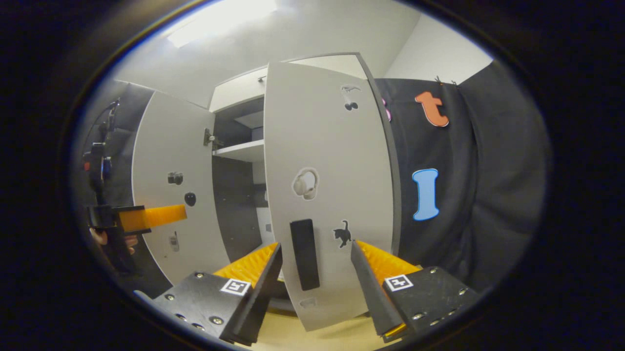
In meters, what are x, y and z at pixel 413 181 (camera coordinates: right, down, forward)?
(0.549, 0.010, 0.738)

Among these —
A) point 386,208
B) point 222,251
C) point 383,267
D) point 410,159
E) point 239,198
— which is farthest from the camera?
point 410,159

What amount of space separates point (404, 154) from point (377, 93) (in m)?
0.551

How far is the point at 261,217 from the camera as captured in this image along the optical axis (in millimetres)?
707

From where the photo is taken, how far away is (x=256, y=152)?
51.8 centimetres

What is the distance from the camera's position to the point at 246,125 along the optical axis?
0.645m

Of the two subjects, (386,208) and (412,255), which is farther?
(412,255)

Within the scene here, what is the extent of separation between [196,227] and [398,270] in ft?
1.534

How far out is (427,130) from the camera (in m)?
0.699

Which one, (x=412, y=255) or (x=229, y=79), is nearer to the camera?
(x=229, y=79)

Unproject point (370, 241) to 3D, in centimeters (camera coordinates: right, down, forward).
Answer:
(11.0, 13.4, 26.6)

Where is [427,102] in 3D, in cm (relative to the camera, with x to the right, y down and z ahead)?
(72.9, -56.2, 69.3)

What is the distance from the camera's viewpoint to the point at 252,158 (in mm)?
611

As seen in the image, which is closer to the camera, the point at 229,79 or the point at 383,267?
the point at 383,267

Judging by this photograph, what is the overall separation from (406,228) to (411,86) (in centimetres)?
106.1

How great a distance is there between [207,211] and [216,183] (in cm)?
11.9

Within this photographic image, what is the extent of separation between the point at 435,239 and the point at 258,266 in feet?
3.306

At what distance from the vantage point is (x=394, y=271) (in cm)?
8.5

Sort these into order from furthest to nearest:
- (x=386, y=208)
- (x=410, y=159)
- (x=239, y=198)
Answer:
(x=410, y=159)
(x=239, y=198)
(x=386, y=208)

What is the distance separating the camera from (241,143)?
0.621m

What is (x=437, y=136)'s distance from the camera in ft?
2.221

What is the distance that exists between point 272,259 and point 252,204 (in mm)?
618

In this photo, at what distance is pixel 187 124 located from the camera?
319 millimetres
